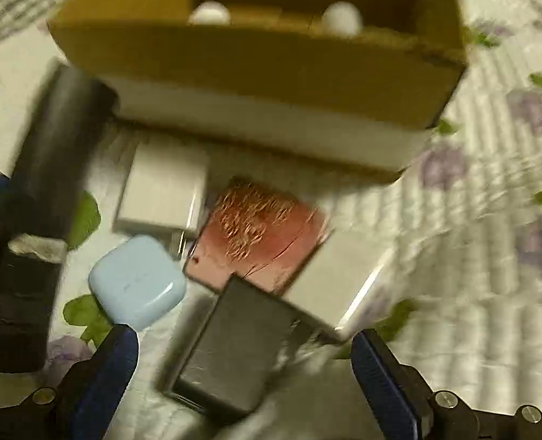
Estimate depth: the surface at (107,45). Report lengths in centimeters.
14.2 cm
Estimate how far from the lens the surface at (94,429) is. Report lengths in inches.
2.5 in
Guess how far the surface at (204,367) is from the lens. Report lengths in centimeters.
13.0 cm
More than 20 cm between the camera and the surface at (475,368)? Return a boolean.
False
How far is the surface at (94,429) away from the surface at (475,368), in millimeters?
125 mm
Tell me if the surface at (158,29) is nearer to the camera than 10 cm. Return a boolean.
False
